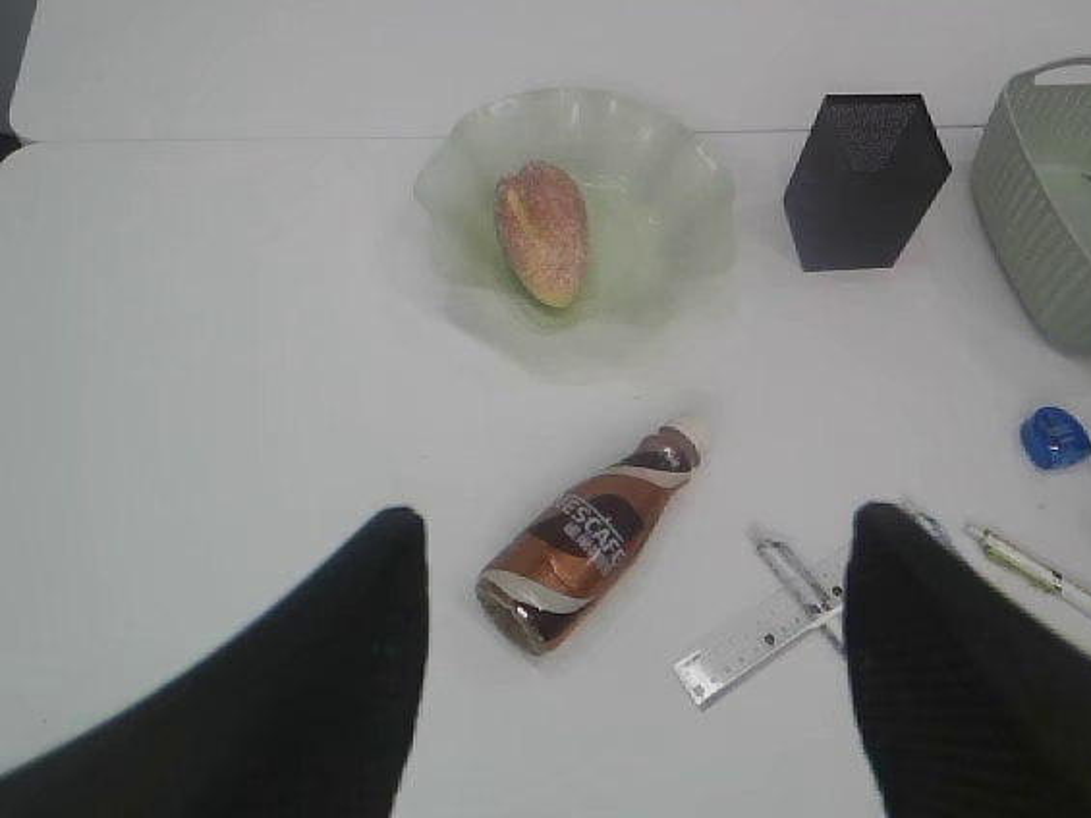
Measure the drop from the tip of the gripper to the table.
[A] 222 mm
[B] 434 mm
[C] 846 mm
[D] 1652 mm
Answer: B
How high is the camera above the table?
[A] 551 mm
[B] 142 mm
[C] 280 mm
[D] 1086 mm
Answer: A
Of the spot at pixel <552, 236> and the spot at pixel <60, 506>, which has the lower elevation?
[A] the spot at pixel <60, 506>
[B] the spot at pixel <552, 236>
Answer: A
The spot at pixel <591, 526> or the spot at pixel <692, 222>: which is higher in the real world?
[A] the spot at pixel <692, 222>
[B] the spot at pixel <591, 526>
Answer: B
